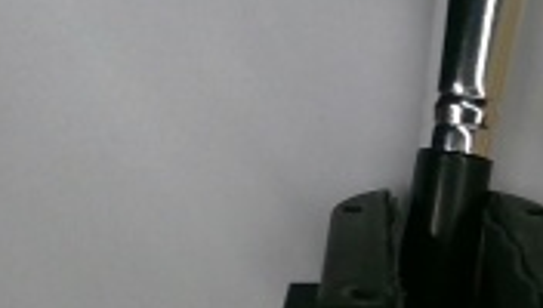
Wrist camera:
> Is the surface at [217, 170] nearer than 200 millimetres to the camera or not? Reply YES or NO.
YES
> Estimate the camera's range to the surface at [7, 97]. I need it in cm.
12.2 centimetres
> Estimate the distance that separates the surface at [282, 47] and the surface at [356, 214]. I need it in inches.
1.6 inches
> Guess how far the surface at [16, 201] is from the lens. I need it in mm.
119 millimetres
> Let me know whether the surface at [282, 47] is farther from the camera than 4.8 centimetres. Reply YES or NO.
YES
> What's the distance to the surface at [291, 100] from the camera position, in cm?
11.5 centimetres
